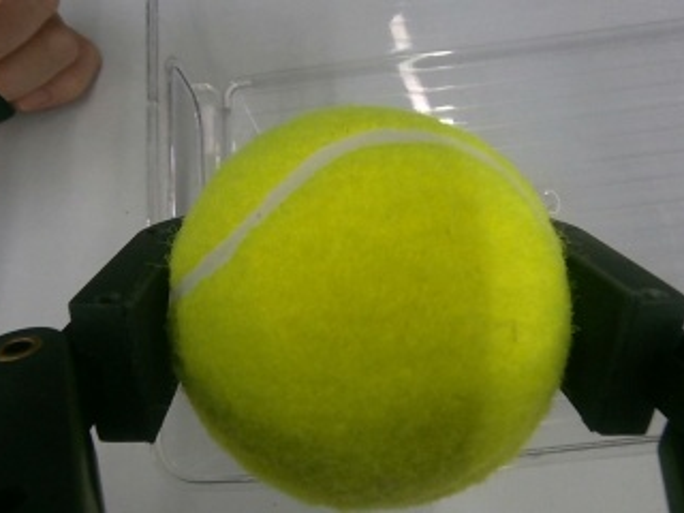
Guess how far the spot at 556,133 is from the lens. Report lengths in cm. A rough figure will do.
20 centimetres
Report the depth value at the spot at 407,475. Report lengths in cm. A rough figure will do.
7 centimetres
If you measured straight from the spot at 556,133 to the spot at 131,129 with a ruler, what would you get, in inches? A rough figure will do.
8 inches
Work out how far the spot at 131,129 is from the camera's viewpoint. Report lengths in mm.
213 millimetres
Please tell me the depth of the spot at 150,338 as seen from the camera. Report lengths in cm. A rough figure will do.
7 centimetres
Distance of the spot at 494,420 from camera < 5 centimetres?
no
